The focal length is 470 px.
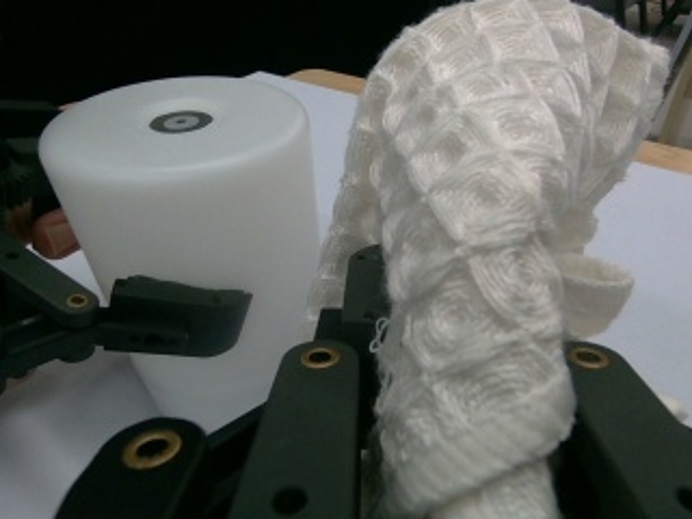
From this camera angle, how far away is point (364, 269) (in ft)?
0.324

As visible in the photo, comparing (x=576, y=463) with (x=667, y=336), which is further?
(x=667, y=336)

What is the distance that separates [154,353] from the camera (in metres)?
0.150

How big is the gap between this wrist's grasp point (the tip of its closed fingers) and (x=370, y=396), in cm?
3.9

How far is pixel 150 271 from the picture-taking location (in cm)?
15.2

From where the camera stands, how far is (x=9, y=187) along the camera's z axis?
166 millimetres

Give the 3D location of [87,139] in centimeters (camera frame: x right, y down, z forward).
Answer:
(-7.8, -3.6, 14.9)

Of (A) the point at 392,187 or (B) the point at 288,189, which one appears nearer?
(A) the point at 392,187

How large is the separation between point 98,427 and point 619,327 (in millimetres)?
253

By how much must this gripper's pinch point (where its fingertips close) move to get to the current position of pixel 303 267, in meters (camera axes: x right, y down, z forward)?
(-0.034, -0.004, 0.069)

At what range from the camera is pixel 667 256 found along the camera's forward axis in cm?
26.6

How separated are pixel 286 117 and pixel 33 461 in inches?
7.05

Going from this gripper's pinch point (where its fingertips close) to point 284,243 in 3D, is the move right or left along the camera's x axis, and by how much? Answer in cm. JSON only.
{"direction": "left", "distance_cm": 4.0}

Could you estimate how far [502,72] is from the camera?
2.84 inches

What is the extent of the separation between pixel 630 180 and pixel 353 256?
318mm

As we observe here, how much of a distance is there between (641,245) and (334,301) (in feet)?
0.806

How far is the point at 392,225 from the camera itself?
7.6cm

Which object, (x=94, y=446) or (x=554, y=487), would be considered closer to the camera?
(x=554, y=487)

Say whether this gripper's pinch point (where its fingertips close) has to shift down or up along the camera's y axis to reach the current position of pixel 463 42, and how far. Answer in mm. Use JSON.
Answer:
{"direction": "up", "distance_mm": 44}

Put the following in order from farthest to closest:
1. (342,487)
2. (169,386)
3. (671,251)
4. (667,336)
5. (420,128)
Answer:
(671,251) > (667,336) > (169,386) > (420,128) > (342,487)

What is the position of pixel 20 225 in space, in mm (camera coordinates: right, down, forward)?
(-119, -12, 184)

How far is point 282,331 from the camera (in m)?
0.184

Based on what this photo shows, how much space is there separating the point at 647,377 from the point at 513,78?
0.194 m

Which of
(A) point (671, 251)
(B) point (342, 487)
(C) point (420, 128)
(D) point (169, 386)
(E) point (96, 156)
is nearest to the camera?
(B) point (342, 487)

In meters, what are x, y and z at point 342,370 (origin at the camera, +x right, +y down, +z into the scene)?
(0.000, 0.017, 0.074)

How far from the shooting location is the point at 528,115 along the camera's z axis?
0.220ft
